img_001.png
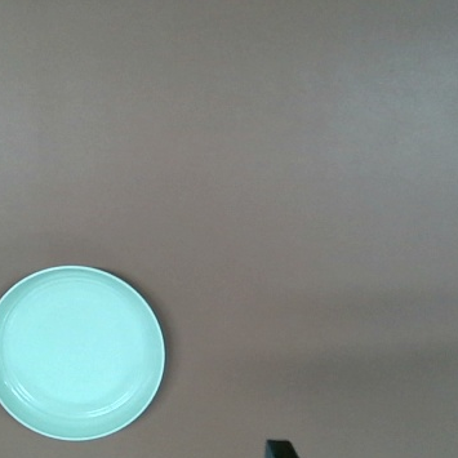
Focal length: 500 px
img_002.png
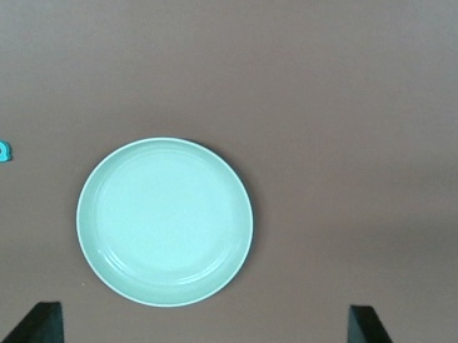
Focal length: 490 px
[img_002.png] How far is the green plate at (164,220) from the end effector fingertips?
Looks like 412 millimetres.
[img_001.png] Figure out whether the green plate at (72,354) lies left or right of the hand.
Confirmed: left.
